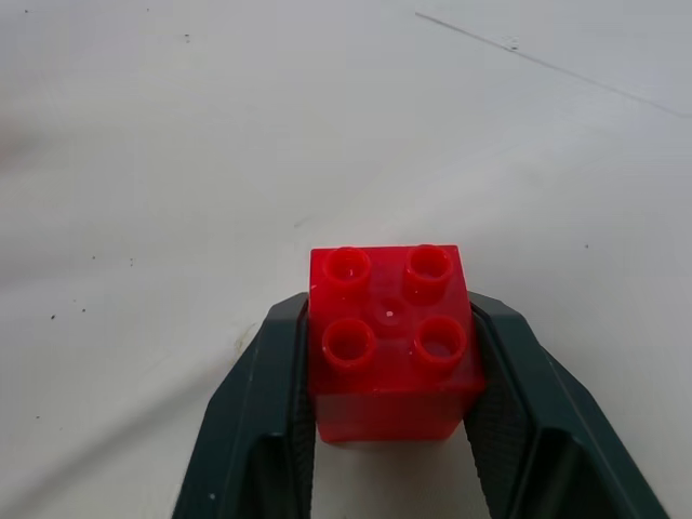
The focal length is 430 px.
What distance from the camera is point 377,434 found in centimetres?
9.0

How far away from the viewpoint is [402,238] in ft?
0.440

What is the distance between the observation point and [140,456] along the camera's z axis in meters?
0.101

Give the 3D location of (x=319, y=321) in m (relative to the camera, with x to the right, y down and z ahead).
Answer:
(-0.004, 0.011, 0.077)

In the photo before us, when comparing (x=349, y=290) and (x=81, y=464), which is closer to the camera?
(x=349, y=290)

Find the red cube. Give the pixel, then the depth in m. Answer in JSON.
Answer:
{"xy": [393, 342], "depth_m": 0.074}

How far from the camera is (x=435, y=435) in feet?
0.298

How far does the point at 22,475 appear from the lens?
9.9 cm

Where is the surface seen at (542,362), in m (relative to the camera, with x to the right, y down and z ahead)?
(0.031, 0.016, 0.066)

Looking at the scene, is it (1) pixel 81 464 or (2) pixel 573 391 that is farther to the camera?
(1) pixel 81 464

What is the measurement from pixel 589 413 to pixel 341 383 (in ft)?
0.122

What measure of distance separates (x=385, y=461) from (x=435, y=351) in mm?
34

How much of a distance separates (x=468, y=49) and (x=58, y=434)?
214 mm

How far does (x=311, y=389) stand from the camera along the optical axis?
0.234 ft

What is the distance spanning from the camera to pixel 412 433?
8.9 centimetres

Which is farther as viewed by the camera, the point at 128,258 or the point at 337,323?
the point at 128,258

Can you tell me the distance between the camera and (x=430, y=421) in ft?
0.272

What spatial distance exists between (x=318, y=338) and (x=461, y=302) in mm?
27
